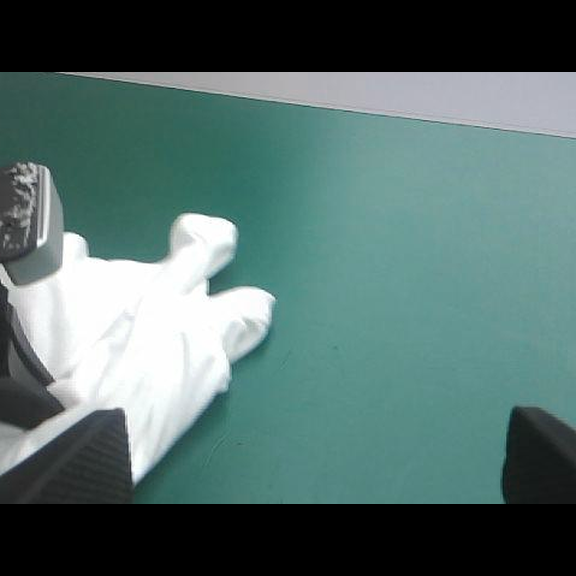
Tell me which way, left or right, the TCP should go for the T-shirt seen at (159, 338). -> left
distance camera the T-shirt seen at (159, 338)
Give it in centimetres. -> 42.6 cm
